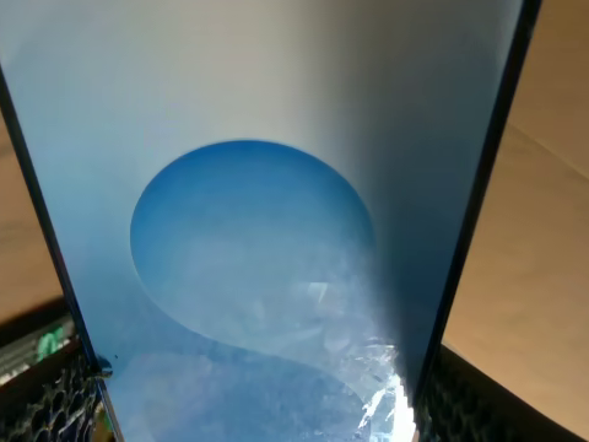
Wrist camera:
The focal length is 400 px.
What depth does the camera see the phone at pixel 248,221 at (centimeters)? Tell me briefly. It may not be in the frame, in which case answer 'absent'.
About 7.0 cm from the camera.
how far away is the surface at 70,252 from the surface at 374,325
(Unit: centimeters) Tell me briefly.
Close to 6.1 cm.
